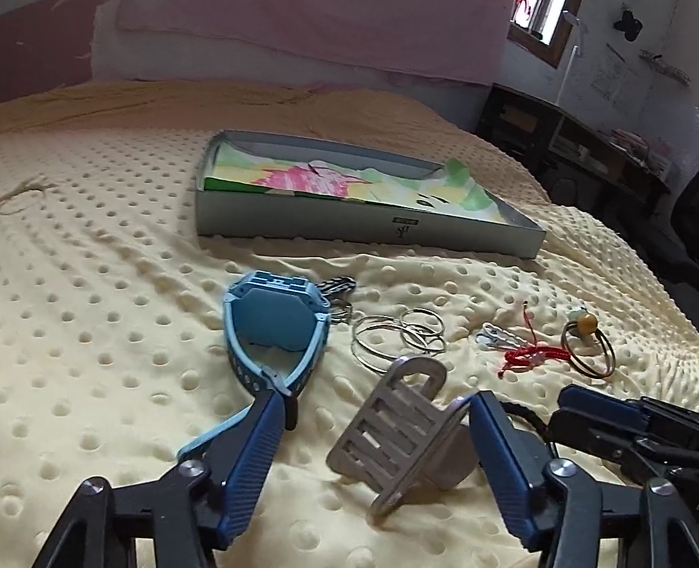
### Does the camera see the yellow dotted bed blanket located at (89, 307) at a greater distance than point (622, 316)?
no

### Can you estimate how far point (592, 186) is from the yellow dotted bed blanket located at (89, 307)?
1.890 m

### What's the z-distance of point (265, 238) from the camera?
0.268 m

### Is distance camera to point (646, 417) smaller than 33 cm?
yes

